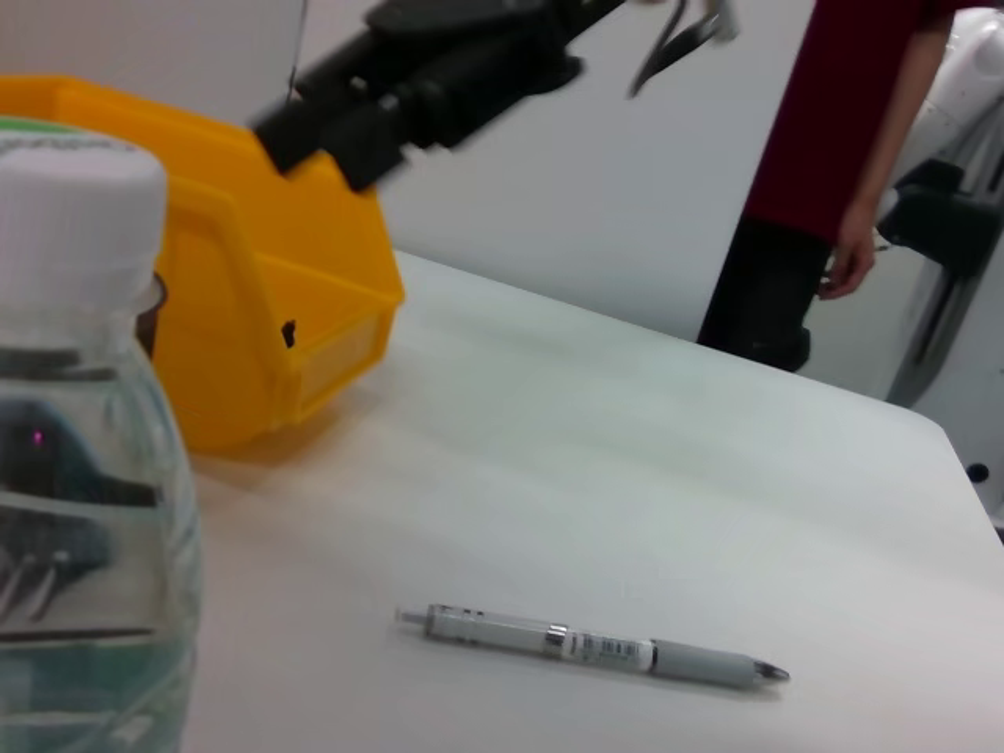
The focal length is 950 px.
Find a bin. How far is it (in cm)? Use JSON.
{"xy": [269, 314], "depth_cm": 37.9}
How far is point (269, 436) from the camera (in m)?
0.454
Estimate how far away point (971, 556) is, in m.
0.524
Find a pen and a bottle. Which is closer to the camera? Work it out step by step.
Pen: at (589, 643), depth: about 34.7 cm
Bottle: at (79, 472), depth: about 13.4 cm
Comparison: 13.4 < 34.7
Closer to the camera: bottle
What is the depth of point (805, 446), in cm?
62.0
